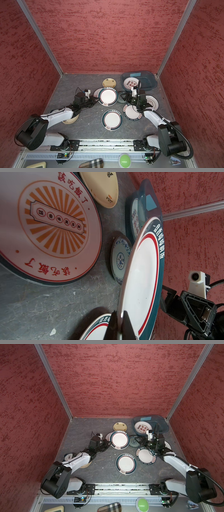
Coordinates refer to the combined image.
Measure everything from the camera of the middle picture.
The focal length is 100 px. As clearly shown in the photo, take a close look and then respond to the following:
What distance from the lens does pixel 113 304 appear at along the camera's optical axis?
0.999ft

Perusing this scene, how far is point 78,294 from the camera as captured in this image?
209 mm

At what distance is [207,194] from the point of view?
0.530m

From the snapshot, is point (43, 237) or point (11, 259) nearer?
point (11, 259)

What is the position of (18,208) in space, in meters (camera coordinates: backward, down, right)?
(-0.139, -0.055, -0.115)

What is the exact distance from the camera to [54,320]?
171mm

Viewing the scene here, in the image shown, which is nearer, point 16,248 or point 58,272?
point 16,248

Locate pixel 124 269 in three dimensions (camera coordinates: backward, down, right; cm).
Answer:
(-35.8, 4.5, 4.3)

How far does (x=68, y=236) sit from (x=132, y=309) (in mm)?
155

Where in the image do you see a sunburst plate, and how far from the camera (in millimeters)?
(39,224), 156 millimeters

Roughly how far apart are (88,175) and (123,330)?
0.283m

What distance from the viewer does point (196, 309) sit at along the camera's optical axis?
0.211 metres

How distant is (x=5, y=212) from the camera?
12.9 centimetres

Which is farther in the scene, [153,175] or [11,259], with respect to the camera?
[153,175]

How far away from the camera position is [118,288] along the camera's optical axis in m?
0.329

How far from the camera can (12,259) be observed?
12.6cm

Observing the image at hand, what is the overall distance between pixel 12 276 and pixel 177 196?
72.9 cm
